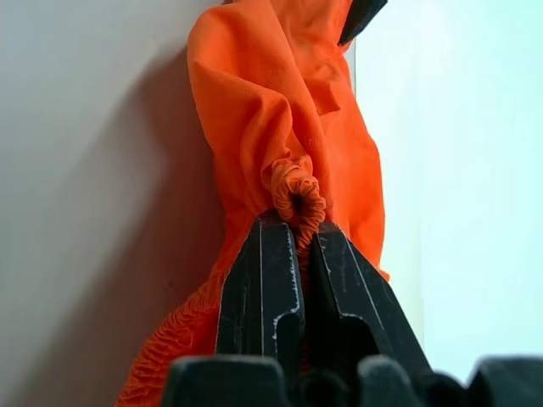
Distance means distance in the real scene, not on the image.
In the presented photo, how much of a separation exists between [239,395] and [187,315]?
0.05 meters

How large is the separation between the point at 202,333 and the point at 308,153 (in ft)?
0.19

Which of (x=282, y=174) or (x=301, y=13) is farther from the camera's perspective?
(x=301, y=13)

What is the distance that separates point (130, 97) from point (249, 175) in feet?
0.30

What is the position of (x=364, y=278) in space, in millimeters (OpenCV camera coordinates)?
(19, 15, 66)

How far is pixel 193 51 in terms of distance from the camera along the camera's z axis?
0.12 metres

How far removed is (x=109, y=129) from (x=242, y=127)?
0.07 meters

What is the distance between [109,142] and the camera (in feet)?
0.49

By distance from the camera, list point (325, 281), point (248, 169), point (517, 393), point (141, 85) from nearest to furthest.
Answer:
point (517, 393), point (325, 281), point (248, 169), point (141, 85)

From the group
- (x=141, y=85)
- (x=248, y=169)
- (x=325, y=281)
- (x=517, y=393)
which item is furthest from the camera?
(x=141, y=85)

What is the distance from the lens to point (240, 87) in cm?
10.8

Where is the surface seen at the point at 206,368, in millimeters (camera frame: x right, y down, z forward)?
(-8, 23, 46)

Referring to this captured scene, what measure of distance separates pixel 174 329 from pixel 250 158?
0.05 meters

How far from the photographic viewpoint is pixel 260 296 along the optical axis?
0.06 metres

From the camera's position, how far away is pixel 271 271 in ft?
0.21

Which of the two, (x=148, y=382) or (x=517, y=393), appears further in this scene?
(x=148, y=382)

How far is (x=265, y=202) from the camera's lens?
0.10 meters

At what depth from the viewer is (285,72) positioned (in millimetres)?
116

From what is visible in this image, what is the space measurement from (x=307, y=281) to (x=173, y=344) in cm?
4.1

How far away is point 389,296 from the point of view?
63 millimetres

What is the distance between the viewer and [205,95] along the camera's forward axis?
116 millimetres

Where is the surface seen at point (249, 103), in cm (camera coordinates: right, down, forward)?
(-0.5, -3.1, 10.6)

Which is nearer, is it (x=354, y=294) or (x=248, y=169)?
(x=354, y=294)
